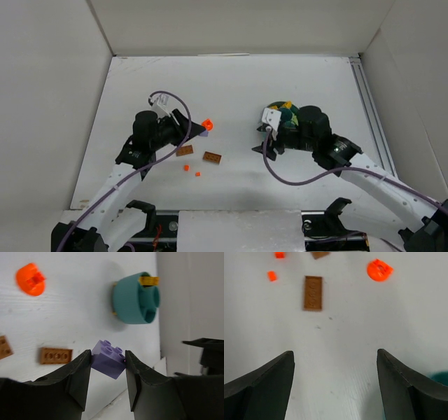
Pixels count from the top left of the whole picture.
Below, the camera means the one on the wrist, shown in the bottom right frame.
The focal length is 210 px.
Q: Should the TCP slide left or right to align with the brown bricks at <313, 292>?
A: left
Q: I need the approach-axis distance from the fingertips to the brown bricks at <313, 292>. In cm, please. Number only.
A: 20.3
